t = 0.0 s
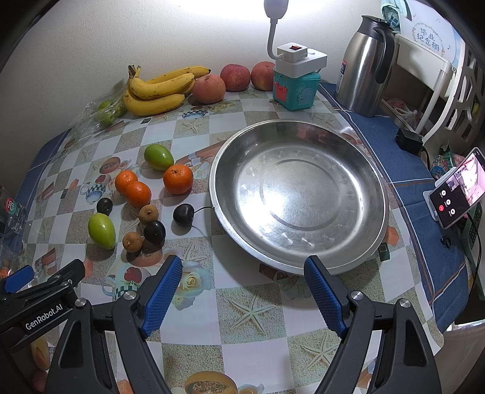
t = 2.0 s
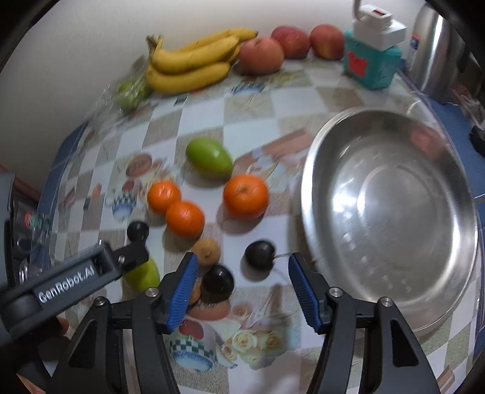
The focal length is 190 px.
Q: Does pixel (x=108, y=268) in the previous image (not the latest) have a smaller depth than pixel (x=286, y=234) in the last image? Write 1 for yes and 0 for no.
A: 0
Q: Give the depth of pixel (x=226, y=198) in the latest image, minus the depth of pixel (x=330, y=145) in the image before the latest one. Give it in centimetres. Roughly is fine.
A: -11cm
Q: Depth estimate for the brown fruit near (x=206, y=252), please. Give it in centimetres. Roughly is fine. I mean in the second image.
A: 15cm
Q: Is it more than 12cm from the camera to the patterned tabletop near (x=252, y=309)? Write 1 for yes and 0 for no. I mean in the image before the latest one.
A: 1
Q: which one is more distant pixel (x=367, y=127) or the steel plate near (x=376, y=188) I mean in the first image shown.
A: Pixel (x=367, y=127)
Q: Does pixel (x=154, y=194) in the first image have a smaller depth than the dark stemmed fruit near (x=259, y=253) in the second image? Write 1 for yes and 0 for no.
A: 0
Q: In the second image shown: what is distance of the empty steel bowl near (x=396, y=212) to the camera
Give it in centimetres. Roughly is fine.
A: 14cm
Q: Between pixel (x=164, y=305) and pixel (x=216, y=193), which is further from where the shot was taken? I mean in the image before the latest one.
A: Pixel (x=216, y=193)
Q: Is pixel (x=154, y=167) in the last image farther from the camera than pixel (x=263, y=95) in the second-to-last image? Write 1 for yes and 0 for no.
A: 0
